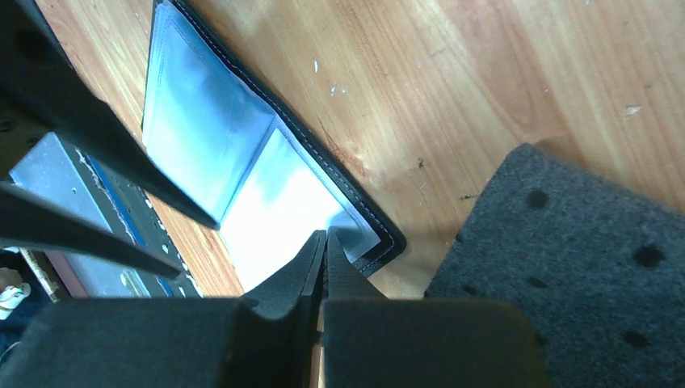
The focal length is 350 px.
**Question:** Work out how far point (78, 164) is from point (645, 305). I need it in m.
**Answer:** About 0.417 m

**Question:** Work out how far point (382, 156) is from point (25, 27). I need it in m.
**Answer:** About 0.105 m

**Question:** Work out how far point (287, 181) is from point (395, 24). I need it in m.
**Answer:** About 0.079 m

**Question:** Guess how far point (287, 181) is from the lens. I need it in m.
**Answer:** About 0.154 m

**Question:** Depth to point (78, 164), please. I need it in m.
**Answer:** About 0.337 m

